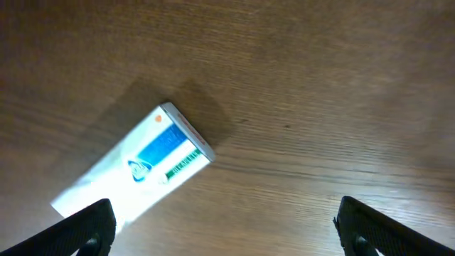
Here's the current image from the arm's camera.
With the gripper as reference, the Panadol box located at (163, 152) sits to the left.
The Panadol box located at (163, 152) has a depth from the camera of six inches.
